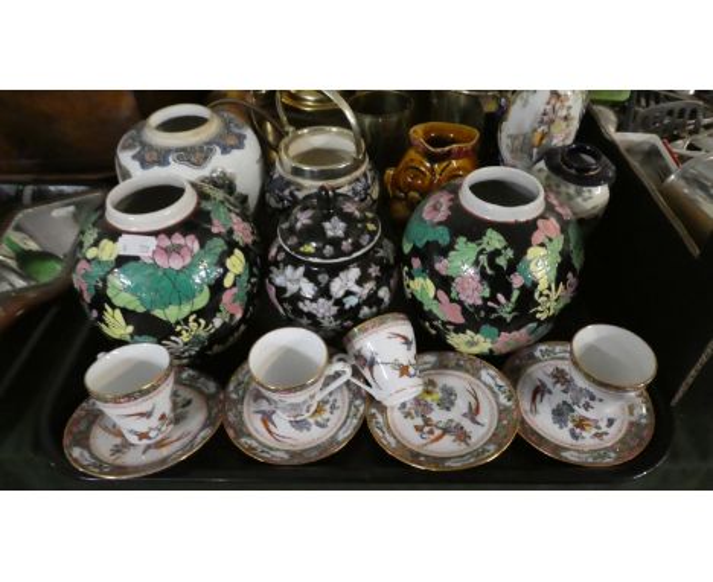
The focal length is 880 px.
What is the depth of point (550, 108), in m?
0.806
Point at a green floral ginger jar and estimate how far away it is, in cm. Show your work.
Location: (491, 261)
Edges: (453, 346), (529, 174)
Apparent span = sqrt((529 - 453)**2 + (346 - 174)**2) = 188 px
Physical span ~ 14.5 cm
Distance from the camera = focal length * physical span / apparent span = 880 * 14.5 / 188 = 67.9 cm
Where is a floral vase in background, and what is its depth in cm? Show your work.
Location: (195, 150)
Edges: (124, 136), (262, 163)
Apparent span = sqrt((262 - 124)**2 + (163 - 136)**2) = 141 px
Physical span ~ 12.4 cm
Distance from the camera = focal length * physical span / apparent span = 880 * 12.4 / 141 = 77.4 cm
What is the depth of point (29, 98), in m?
0.843
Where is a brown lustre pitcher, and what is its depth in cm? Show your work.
Location: (430, 163)
Edges: (390, 203), (470, 127)
Apparent span = sqrt((470 - 390)**2 + (203 - 127)**2) = 110 px
Physical span ~ 10.0 cm
Distance from the camera = focal length * physical span / apparent span = 880 * 10.0 / 110 = 80.0 cm
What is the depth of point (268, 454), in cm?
67.5
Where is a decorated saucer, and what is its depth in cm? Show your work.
Location: (157, 456)
Edges: (69, 459), (221, 406)
Apparent span = sqrt((221 - 69)**2 + (459 - 406)**2) = 161 px
Physical span ~ 12.7 cm
Distance from the camera = focal length * physical span / apparent span = 880 * 12.7 / 161 = 69.4 cm
